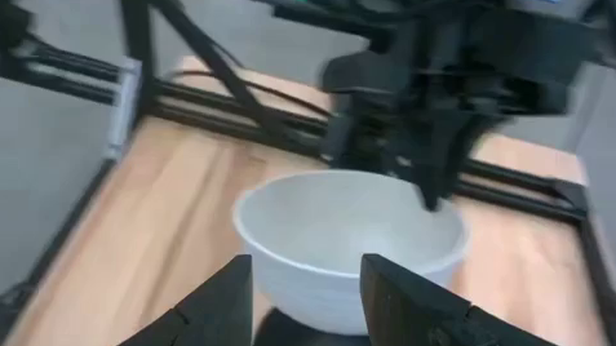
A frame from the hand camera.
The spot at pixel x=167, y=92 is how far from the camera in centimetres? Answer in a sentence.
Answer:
The camera is separated from the spot at pixel x=167, y=92 by 70.6cm.
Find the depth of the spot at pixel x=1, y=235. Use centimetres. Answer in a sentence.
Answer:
The spot at pixel x=1, y=235 has a depth from the camera of 132.7cm.
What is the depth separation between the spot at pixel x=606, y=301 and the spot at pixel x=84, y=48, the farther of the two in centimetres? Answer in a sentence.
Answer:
How much farther the spot at pixel x=84, y=48 is than the spot at pixel x=606, y=301 from the camera: 141.1cm.
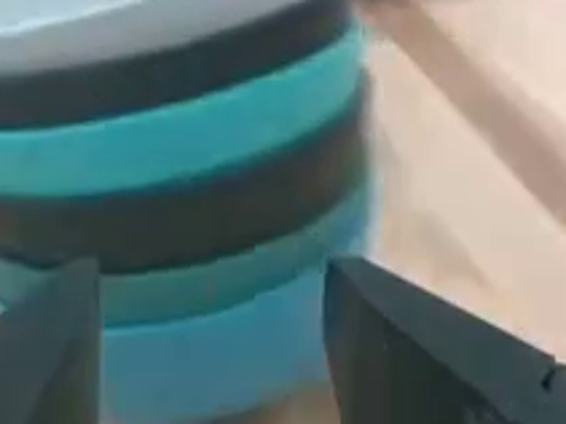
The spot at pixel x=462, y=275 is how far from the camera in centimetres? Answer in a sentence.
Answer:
The camera is separated from the spot at pixel x=462, y=275 by 38.7cm.
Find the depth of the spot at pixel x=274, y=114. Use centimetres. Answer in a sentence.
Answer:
The spot at pixel x=274, y=114 has a depth from the camera of 24.2cm.
